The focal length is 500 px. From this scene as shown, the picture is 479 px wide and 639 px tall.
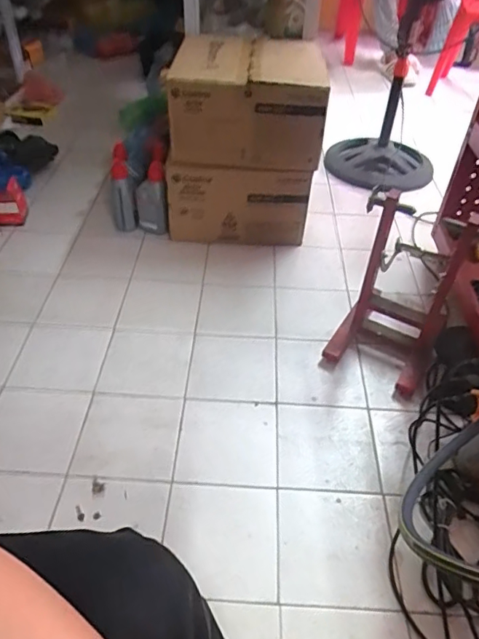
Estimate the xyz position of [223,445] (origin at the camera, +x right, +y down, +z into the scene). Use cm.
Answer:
(-3.2, 25.8, 101.8)

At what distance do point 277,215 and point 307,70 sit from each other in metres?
0.40

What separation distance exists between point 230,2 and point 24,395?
1655mm

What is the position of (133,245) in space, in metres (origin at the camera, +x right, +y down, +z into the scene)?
(-0.324, -0.226, 1.524)

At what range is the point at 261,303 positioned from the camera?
1.37 m

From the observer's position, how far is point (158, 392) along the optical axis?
111.4 centimetres

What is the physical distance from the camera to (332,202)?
72.45 inches

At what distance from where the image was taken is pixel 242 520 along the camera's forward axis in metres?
0.91

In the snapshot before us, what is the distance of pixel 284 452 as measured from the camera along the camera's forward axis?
1.01 m

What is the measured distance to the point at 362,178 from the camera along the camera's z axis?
1.96 meters

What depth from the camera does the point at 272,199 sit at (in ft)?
4.82

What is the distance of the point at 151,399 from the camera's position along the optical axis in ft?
3.61

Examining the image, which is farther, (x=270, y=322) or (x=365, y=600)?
(x=270, y=322)

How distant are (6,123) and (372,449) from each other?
2010mm

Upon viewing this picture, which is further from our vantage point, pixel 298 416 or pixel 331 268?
pixel 331 268

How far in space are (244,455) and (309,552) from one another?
0.713 feet

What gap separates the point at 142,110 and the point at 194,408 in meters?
1.15

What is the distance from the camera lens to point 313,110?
51.40 inches

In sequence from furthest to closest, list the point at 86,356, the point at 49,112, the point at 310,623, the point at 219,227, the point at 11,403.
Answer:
the point at 49,112 > the point at 219,227 > the point at 86,356 > the point at 11,403 > the point at 310,623

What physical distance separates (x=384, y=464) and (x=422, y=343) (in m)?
0.31

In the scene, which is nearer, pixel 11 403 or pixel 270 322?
pixel 11 403

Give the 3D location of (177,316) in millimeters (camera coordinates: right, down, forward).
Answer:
(-161, -7, 1292)

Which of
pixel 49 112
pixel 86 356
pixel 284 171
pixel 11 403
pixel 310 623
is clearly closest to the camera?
pixel 310 623
